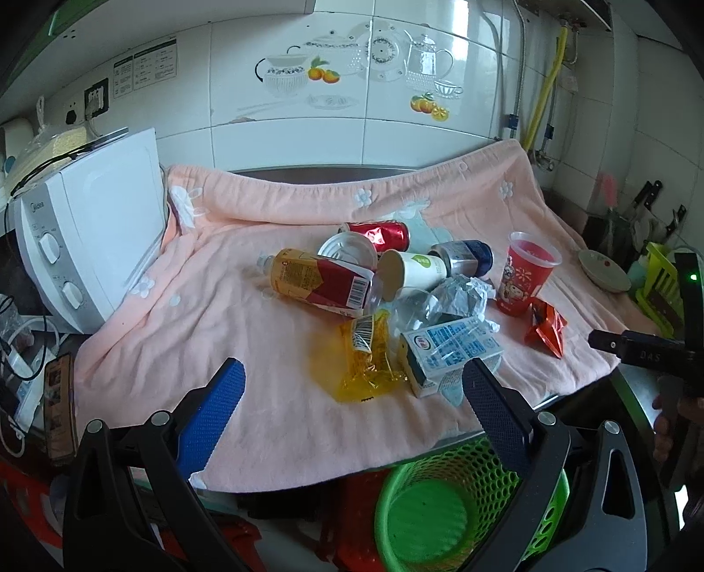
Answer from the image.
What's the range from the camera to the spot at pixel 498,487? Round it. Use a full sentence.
Measured from the camera, the spot at pixel 498,487 is 0.32 meters away.

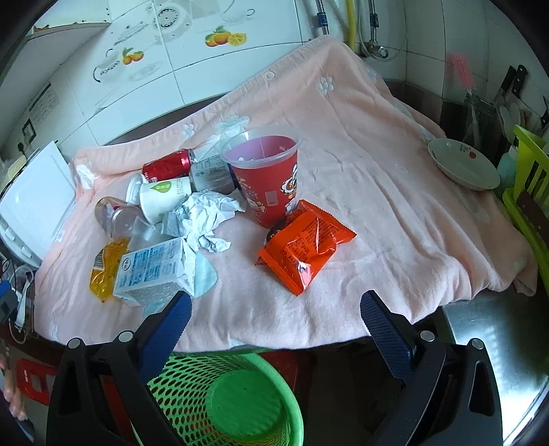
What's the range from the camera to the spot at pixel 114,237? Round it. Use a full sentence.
Measured from the camera, the spot at pixel 114,237 is 0.27 meters away.

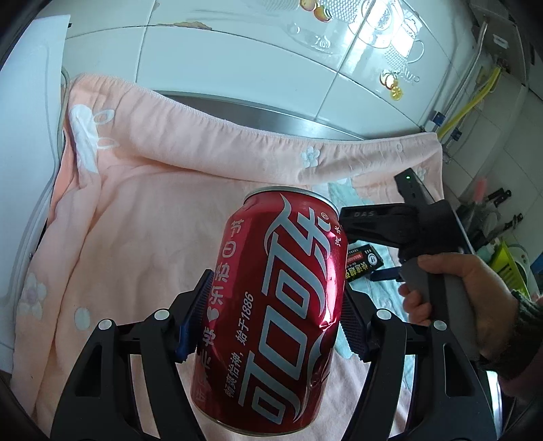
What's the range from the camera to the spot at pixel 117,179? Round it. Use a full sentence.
Measured from the camera, the spot at pixel 117,179 is 0.23 meters away.

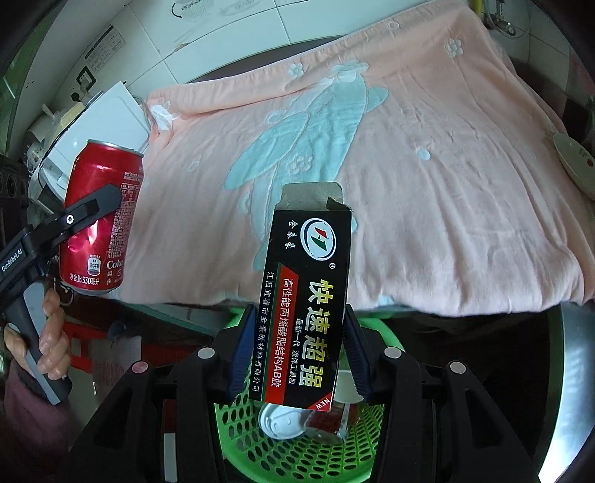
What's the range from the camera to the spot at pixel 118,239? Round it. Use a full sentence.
Measured from the camera, the spot at pixel 118,239 is 0.13 meters away.

